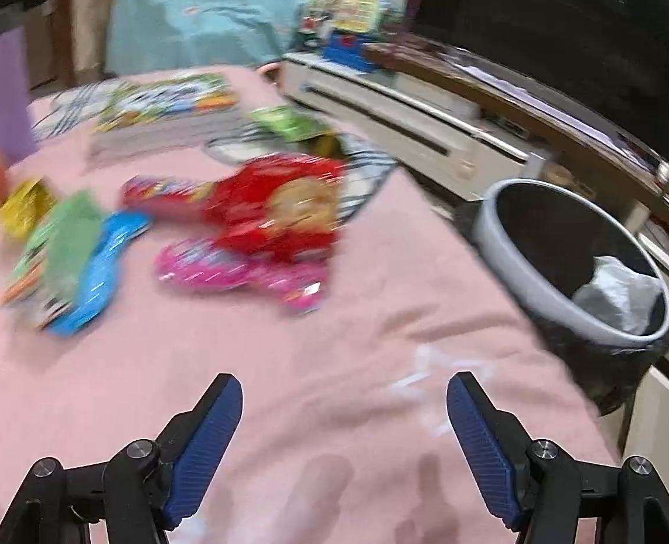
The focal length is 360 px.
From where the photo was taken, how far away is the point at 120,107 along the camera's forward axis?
0.337 m

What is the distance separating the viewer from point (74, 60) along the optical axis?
4.802ft

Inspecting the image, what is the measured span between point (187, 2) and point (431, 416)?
185.8 centimetres

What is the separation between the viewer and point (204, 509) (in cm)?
12.1

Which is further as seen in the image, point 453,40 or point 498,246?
point 453,40

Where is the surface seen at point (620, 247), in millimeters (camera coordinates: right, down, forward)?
(296, -28, 288)

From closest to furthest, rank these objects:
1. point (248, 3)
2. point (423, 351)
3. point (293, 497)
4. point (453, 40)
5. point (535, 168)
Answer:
point (293, 497) < point (423, 351) < point (535, 168) < point (453, 40) < point (248, 3)

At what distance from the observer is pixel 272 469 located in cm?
14.0

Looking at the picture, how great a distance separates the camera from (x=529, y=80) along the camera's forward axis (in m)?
0.934

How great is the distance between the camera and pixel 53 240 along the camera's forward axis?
15.9 cm

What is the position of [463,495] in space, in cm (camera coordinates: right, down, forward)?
(6.0, 10.4, 13.8)

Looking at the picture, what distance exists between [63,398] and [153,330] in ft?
0.219

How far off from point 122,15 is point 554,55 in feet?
6.735

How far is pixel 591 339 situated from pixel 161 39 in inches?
70.09

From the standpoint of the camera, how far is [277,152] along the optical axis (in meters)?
0.333

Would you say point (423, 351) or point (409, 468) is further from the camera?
point (423, 351)

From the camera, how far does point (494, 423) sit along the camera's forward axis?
8.3cm

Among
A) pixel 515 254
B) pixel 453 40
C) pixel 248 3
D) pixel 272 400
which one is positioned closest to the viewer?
pixel 272 400

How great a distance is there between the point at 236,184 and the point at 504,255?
183 mm

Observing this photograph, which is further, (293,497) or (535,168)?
(535,168)

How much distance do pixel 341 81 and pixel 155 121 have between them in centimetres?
115.4

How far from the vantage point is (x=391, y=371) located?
0.604ft

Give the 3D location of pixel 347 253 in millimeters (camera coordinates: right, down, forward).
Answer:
(8, -13, 246)
